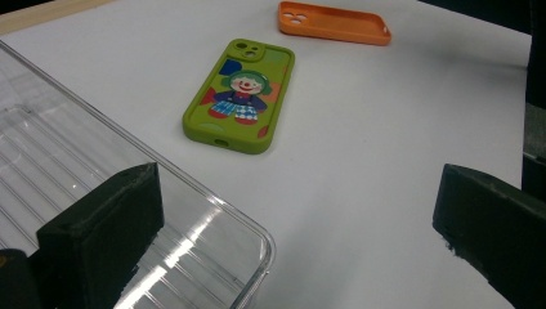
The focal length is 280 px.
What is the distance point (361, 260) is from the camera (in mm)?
181

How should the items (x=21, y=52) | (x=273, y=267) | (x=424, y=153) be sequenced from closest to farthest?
(x=273, y=267) → (x=424, y=153) → (x=21, y=52)

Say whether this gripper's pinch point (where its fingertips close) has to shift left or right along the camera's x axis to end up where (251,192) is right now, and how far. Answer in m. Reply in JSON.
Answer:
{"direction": "left", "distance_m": 0.025}

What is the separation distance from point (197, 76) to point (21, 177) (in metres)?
0.163

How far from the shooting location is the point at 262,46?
31.0 cm

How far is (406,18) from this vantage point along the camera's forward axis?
0.439m

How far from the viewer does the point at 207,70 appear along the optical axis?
29.1 cm

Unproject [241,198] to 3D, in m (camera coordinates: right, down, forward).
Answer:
(-0.022, 0.031, 0.198)

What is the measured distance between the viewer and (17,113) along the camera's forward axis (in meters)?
0.224

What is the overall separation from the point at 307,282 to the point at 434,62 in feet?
1.092

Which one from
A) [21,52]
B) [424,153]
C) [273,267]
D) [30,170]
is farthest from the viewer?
[21,52]

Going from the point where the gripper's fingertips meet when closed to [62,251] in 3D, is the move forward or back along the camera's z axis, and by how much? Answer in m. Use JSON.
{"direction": "back", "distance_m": 0.061}

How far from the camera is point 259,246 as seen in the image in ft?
0.588

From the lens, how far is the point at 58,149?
20.7 cm

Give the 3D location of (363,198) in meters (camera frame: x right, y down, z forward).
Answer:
(0.069, 0.033, 0.211)

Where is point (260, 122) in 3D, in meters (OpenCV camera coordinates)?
(-0.010, -0.027, 0.234)

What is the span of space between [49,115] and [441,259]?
31.8 centimetres

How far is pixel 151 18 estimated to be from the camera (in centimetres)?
34.6

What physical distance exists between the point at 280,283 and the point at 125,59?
0.264 metres

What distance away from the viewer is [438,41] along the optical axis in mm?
399

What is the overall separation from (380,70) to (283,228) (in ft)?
0.789

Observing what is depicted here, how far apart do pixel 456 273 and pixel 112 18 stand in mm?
428

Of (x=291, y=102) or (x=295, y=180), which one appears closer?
(x=295, y=180)

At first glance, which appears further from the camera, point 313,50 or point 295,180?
point 313,50

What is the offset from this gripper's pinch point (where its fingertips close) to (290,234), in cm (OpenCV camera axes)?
(0.2, 4.6, 7.3)

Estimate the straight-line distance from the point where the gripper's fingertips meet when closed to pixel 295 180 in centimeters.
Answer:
10.2

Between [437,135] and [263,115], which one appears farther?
[437,135]
